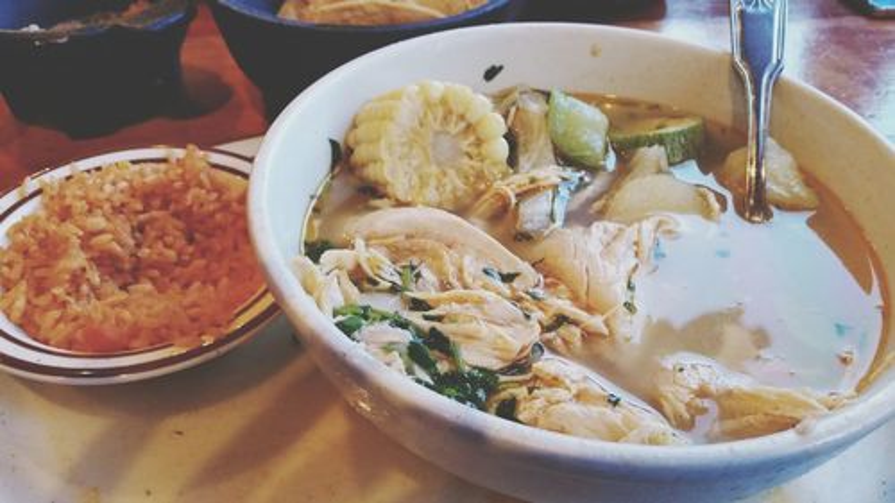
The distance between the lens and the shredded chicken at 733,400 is 0.361 meters.
